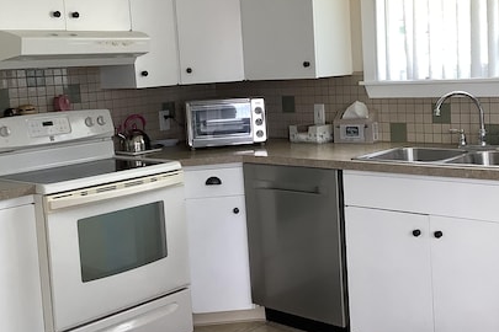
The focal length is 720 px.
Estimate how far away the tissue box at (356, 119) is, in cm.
386.7
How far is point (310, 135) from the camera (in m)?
3.979
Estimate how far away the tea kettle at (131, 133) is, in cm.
409.8
